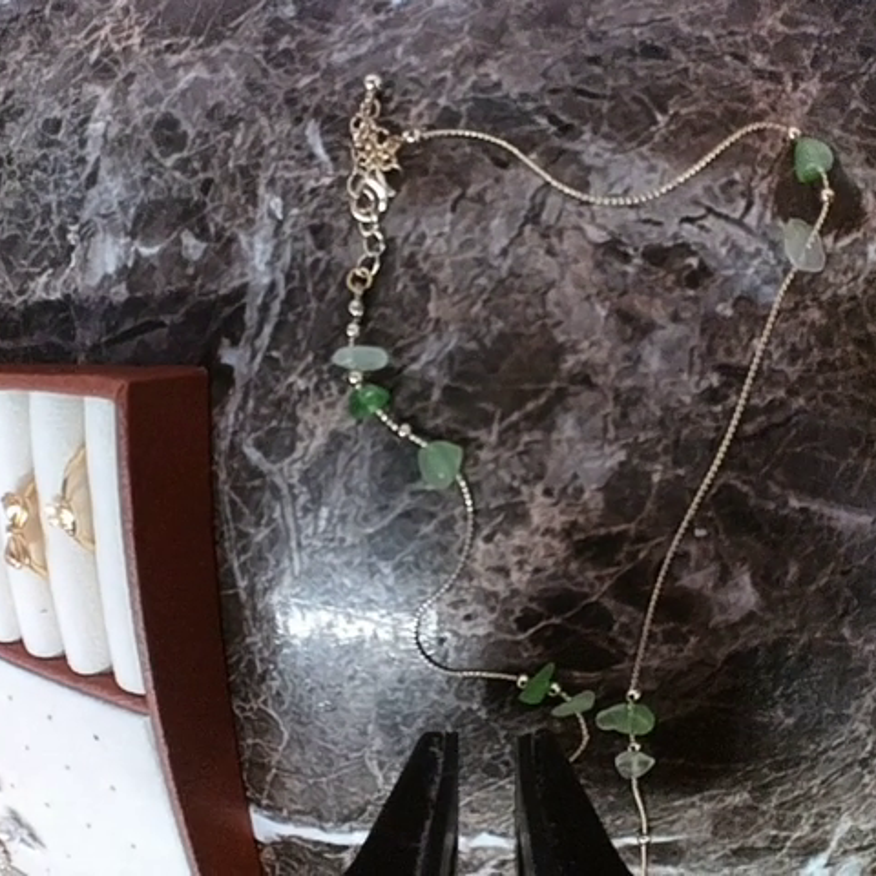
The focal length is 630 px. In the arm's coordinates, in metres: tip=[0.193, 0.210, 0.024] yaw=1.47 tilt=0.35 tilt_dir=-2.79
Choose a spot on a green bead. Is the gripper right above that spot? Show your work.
Green bead: at (438, 460)
Spot straight below the gripper: (499, 711)
Offset right in the image ~ -0.009 m
Offset up in the image ~ 0.046 m
Image right, in the arm's axes = (cos(yaw), sin(yaw)) = (cos(1.47), sin(1.47)) = (0.101, 0.995)
Image up, in the arm's axes = (-sin(yaw), cos(yaw)) = (-0.995, 0.101)
Move = offset right * image right + offset up * image up = -0.009 * (0.101, 0.995) + 0.046 * (-0.995, 0.101) = (-0.047, -0.004) m
Target = tip + move = (0.193, 0.210) + (-0.047, -0.004) = (0.146, 0.206) m
Distance to move = sqrt((-0.047)**2 + (-0.004)**2) = 0.047 m
Lined up (within 0.02 m)? 0.047 >= 0.02, so no
